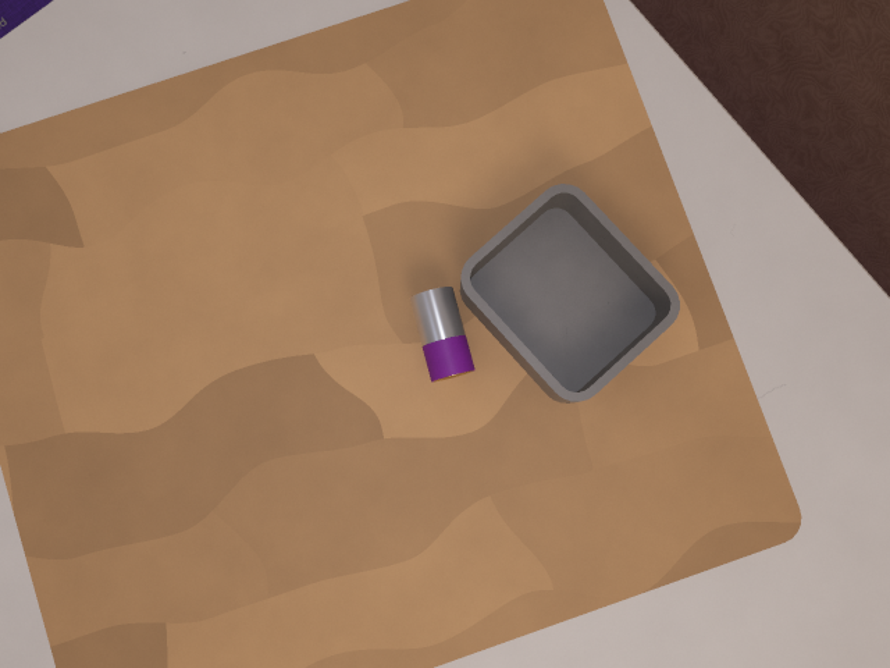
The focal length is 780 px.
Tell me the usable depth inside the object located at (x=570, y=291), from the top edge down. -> 31 millimeters
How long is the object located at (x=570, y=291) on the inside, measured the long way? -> 91 millimeters
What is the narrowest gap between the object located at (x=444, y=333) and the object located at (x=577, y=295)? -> 4 millimeters
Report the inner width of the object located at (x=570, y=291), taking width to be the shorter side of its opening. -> 77 millimeters
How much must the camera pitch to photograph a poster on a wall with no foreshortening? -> 84°
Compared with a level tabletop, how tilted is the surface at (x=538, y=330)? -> 0°
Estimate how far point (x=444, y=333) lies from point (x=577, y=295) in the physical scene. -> 85 millimeters
